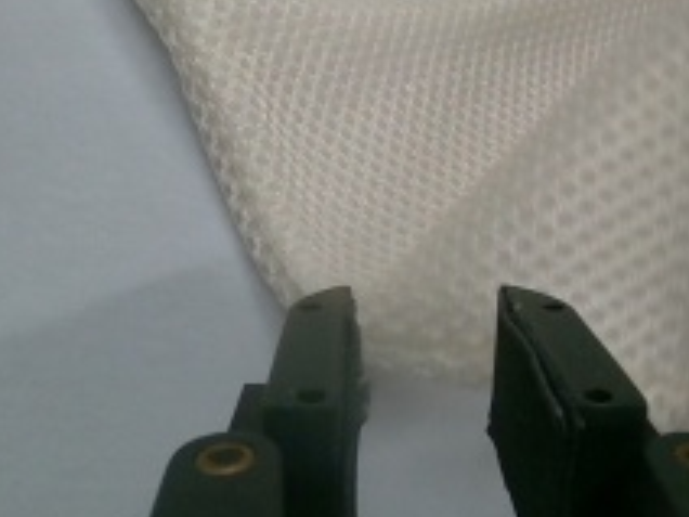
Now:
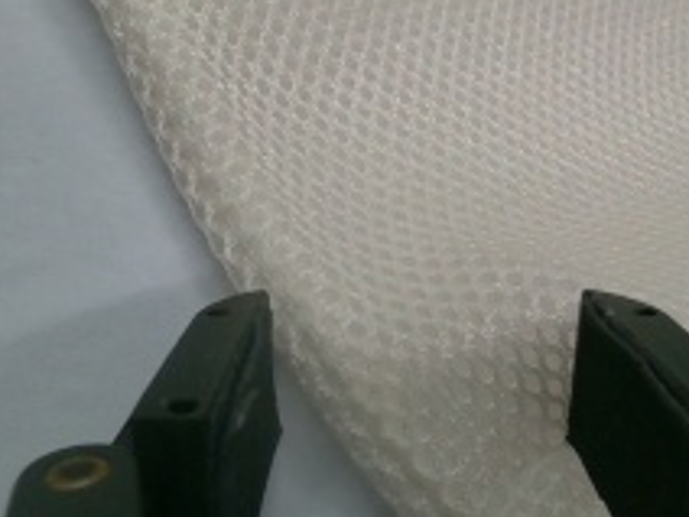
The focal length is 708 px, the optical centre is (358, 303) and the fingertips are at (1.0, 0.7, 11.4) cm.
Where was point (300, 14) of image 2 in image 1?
[330, 58]
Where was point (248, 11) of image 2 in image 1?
[288, 55]
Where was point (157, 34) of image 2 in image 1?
[217, 71]
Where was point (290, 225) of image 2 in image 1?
[309, 232]
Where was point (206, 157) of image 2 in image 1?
[249, 174]
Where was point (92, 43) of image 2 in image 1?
[161, 75]
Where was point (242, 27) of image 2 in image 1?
[283, 67]
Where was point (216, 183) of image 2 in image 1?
[255, 196]
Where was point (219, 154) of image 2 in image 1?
[261, 173]
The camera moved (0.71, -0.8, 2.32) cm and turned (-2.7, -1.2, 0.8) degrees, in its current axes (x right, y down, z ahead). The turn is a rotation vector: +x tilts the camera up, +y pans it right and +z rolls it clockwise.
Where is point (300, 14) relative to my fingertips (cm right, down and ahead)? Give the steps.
Match in image 1: (330, 58)
Lens distortion: small
Without the rotation = (330, 58) rotated by (2.7, 1.2, -0.8) degrees = (341, 20)
Parallax in x = 341 - 300 = 41 px
Pixels from centre = 341 - 358 = -17 px
Depth = (focal length * move right - pixels from centre * move ahead) / parallax = (708 * 0.71 - (-17) * 2.32) / 41 = (502.68 - (-39.44)) / 41 = 542.12 / 41 = 13.2 cm
Right of the camera = (x - centre x) * depth / focal length = (300 - 358) * 13.2 / 708 = -1.1 cm
Down from the camera = (y - centre y) * depth / focal length = (14 - 303) * 13.2 / 708 = -5.4 cm
Offset = (right, down, depth) - fingertips = (-1.1, -5.4, 13.2) - (1.0, 0.7, 11.4) = (-2.1, -6.1, 1.8) cm
Is that point where the fingertips would close? no
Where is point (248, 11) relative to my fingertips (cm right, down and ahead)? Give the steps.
Match in image 1: (288, 55)
Lens distortion: small
Without the rotation = (288, 55) rotated by (2.7, 1.2, -0.8) degrees = (298, 18)
Parallax in x = 298 - 248 = 50 px
Pixels from centre = 298 - 358 = -60 px
Depth = (focal length * move right - pixels from centre * move ahead) / parallax = (708 * 0.71 - (-60) * 2.32) / 50 = (502.68 - (-139.2)) / 50 = 641.88 / 50 = 12.8 cm
Right of the camera = (x - centre x) * depth / focal length = (248 - 358) * 12.8 / 708 = -2.0 cm
Down from the camera = (y - centre y) * depth / focal length = (11 - 303) * 12.8 / 708 = -5.3 cm
Offset = (right, down, depth) - fingertips = (-2.0, -5.3, 12.8) - (1.0, 0.7, 11.4) = (-3.0, -6.0, 1.4) cm
Is that point where the fingertips would close? no
